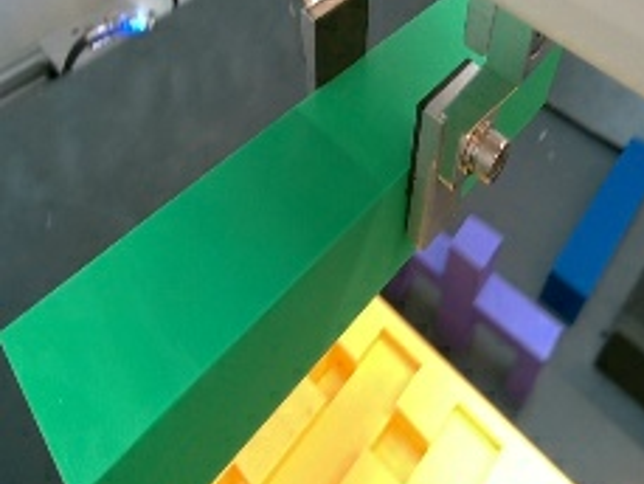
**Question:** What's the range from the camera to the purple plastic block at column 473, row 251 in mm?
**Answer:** 340 millimeters.

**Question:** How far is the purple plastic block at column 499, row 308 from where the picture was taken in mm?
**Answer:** 355 millimeters.

